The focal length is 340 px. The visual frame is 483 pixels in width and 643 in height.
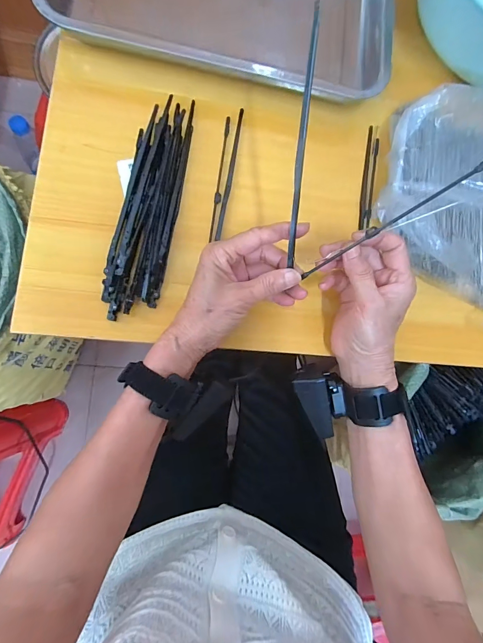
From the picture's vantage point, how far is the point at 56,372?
2.172 feet

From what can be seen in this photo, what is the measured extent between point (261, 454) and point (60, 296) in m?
0.33

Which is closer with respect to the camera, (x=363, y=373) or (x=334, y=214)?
(x=363, y=373)

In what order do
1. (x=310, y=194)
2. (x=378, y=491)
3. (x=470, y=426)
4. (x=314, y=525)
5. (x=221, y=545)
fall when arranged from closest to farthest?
(x=378, y=491) < (x=221, y=545) < (x=310, y=194) < (x=314, y=525) < (x=470, y=426)

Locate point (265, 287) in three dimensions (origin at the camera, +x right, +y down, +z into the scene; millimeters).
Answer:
(20, -28, 275)

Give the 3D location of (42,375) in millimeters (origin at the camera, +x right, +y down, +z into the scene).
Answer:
(-363, 99, 617)

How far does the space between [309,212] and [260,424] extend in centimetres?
29.6

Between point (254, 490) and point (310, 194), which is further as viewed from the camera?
point (254, 490)

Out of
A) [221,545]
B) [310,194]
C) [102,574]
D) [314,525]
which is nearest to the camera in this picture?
[102,574]

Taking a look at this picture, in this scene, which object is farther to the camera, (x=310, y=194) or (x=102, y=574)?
(x=310, y=194)

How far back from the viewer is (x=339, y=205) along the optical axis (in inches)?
14.21

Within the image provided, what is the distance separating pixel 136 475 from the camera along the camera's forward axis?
0.890 ft

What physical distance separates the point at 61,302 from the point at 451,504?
587 mm

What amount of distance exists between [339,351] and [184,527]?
258 millimetres

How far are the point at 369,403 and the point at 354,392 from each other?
0.01 m

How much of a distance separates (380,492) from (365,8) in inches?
20.20

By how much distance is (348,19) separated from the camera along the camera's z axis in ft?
1.26

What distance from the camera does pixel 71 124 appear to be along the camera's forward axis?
1.080 feet

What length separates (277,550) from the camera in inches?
14.77

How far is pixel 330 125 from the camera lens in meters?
0.38

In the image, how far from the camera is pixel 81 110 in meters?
0.33

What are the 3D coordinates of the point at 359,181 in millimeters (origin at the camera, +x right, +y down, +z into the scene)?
(129, -153, 367)

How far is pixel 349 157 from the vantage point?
373 millimetres
